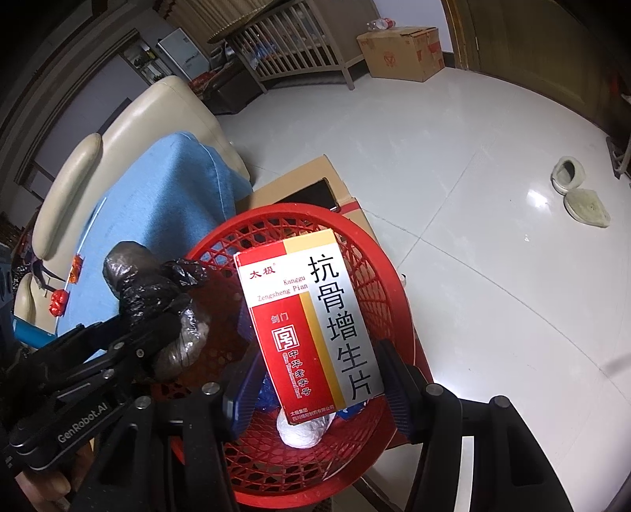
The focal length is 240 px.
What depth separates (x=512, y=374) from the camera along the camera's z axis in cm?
45.8

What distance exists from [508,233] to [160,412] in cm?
88.1

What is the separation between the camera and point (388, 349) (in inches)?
3.91

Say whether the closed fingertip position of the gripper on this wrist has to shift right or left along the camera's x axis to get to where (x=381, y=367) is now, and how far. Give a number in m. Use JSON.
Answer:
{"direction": "right", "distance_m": 0.026}

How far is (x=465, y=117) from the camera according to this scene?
0.860m

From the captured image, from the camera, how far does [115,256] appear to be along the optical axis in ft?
0.422

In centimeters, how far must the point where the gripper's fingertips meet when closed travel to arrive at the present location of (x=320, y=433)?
11.9

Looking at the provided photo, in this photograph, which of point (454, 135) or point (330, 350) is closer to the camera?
point (330, 350)

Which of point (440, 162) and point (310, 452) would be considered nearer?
point (310, 452)

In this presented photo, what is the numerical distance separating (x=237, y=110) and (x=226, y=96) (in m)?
0.212

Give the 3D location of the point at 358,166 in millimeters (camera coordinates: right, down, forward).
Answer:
(173, -484, 979)

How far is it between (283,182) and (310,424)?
0.373 m

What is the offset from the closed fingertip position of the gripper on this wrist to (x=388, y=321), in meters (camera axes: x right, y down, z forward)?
(0.041, -0.009, 0.014)

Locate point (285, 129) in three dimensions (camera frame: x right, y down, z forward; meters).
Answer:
(-0.227, -0.983, 1.399)

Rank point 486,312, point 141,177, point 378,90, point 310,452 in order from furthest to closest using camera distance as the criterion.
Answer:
1. point 378,90
2. point 486,312
3. point 141,177
4. point 310,452

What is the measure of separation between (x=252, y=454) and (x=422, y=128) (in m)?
1.290

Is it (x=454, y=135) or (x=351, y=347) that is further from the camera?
(x=454, y=135)

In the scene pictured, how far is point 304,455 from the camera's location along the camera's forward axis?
16.5 cm

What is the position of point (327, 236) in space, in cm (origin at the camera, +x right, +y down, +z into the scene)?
(0.4, -1.8, 10.8)

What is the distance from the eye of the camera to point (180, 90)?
0.567 metres

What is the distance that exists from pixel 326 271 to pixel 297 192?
0.304 m

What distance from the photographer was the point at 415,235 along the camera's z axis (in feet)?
2.441

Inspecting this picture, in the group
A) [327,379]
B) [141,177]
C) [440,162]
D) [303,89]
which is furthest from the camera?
[303,89]

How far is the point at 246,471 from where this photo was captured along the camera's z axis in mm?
146

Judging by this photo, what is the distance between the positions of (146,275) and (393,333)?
0.524 ft

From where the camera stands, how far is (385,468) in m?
0.497

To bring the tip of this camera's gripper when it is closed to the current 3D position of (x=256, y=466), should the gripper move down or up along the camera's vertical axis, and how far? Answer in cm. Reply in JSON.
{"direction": "down", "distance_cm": 12.5}
